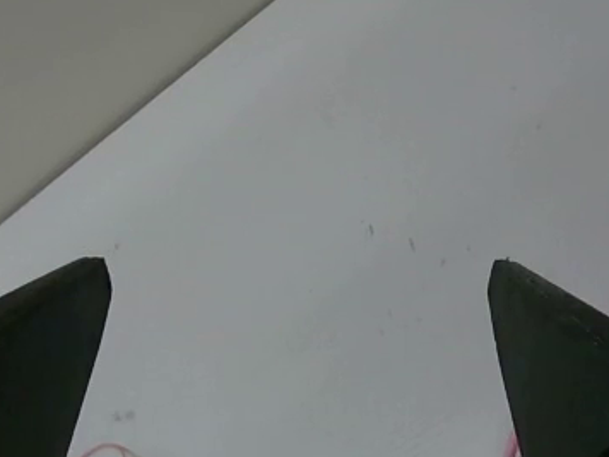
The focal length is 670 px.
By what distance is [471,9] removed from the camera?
1.738ft

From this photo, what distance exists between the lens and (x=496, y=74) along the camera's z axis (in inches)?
19.40

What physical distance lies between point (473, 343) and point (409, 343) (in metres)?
0.04

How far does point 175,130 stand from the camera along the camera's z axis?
0.68m

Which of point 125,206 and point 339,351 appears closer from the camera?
point 339,351

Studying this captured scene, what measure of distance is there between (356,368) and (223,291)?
0.477ft

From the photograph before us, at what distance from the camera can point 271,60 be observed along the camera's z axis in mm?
636

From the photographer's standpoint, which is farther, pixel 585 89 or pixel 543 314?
pixel 585 89

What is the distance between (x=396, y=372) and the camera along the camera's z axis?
0.45 meters

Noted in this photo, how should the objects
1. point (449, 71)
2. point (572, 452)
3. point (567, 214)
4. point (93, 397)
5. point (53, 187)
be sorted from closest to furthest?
point (572, 452) < point (567, 214) < point (449, 71) < point (93, 397) < point (53, 187)

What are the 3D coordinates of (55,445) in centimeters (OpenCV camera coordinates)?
(-4.6, 4.0, 12.6)

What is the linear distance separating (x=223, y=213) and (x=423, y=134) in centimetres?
19.2

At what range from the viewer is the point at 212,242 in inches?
23.13

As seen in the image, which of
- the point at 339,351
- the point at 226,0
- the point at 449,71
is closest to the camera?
the point at 339,351

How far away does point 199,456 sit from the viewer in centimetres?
51.1

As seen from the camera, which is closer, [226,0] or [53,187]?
[226,0]

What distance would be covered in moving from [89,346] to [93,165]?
622 millimetres

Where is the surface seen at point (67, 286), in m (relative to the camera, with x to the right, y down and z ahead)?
(-0.045, 0.011, 0.129)

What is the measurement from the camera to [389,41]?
56.3 centimetres

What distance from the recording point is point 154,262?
24.29 inches

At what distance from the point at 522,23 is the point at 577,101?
8.7 centimetres

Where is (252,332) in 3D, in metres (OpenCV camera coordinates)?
(-0.040, 0.080, 0.526)

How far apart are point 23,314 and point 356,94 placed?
47.6 centimetres
